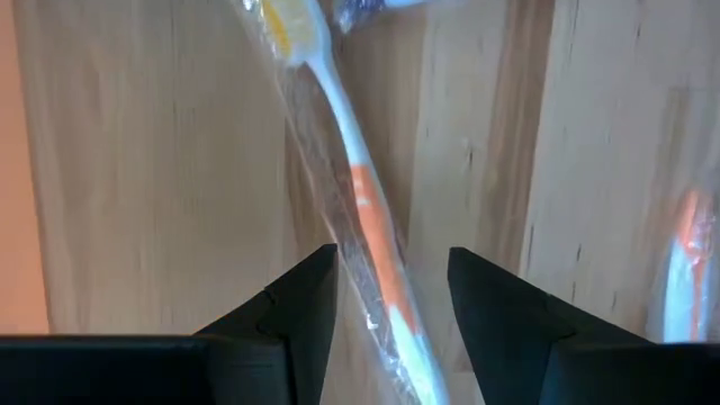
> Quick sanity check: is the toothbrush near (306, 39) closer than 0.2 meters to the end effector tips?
yep
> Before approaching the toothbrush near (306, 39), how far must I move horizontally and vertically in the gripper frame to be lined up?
0.028 meters to the left, then 0.066 meters up
